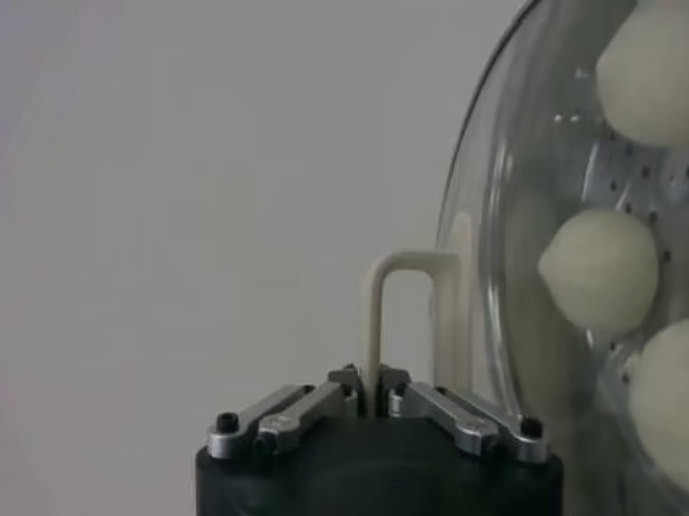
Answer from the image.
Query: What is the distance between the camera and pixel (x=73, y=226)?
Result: 18.9in
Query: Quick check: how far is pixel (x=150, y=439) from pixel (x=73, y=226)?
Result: 9.2in
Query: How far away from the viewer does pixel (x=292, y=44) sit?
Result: 19.9in
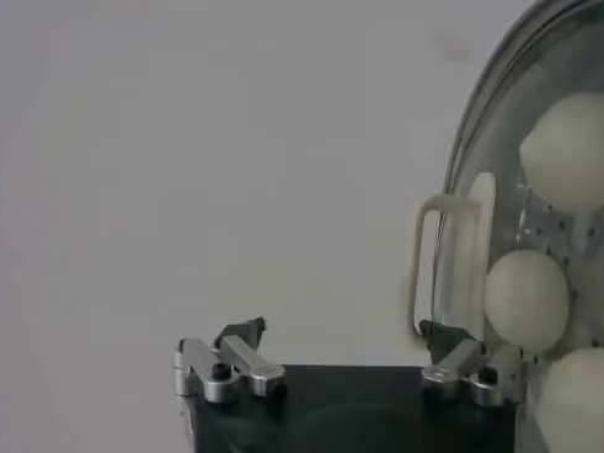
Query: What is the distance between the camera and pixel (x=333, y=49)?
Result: 22.2in
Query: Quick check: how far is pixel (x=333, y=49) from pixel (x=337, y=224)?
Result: 9.6in
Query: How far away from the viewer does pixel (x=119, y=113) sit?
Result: 21.8in
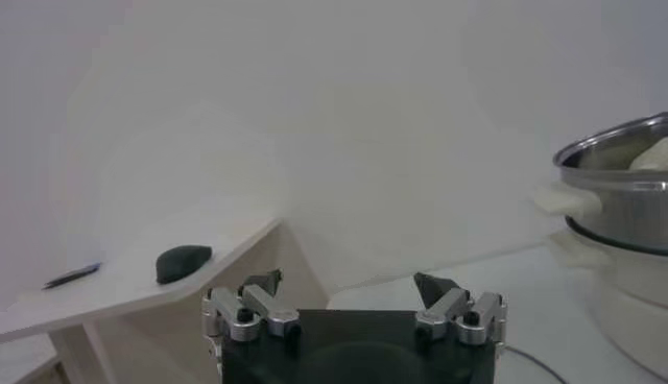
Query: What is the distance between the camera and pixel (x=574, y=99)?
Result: 23.8in
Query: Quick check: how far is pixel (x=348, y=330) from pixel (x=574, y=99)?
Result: 25.8in
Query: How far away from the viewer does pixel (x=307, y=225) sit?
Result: 29.7in
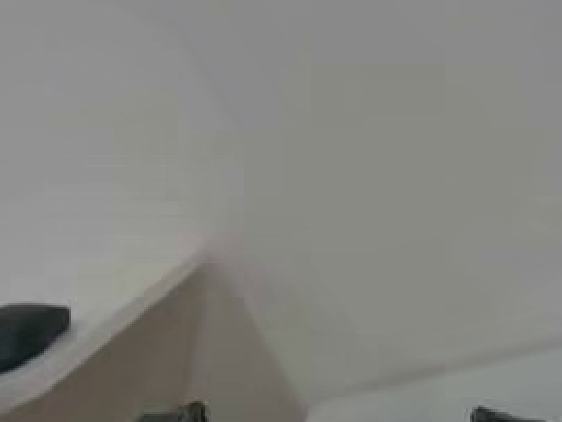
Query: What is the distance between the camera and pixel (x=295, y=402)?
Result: 30.5in
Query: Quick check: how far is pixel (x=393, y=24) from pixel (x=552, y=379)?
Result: 14.4in
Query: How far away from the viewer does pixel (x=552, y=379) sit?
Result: 24.6in
